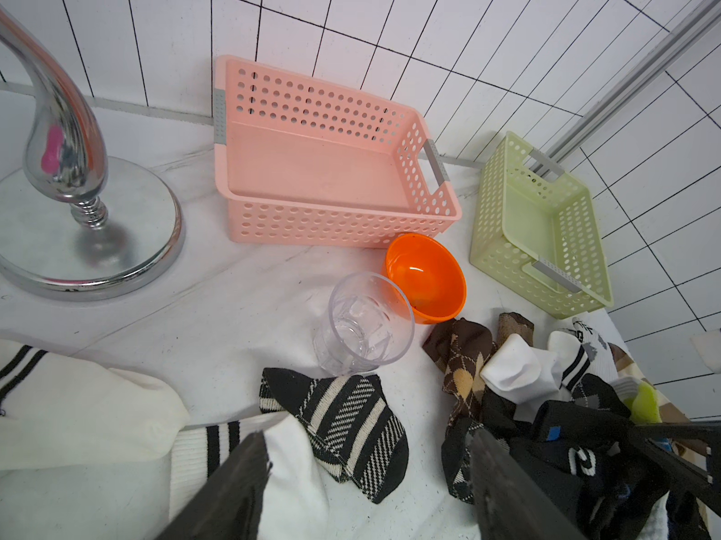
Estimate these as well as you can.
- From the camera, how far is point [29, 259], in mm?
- Estimated at 241 mm.
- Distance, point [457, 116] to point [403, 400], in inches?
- About 19.1 in.
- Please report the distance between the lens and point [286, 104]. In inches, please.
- The camera is 16.8 in from point [286, 104].
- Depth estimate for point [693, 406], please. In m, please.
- That's 0.529 m.
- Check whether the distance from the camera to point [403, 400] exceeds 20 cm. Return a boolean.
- true
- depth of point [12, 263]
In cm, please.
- Roughly 23.6 cm from the viewpoint.
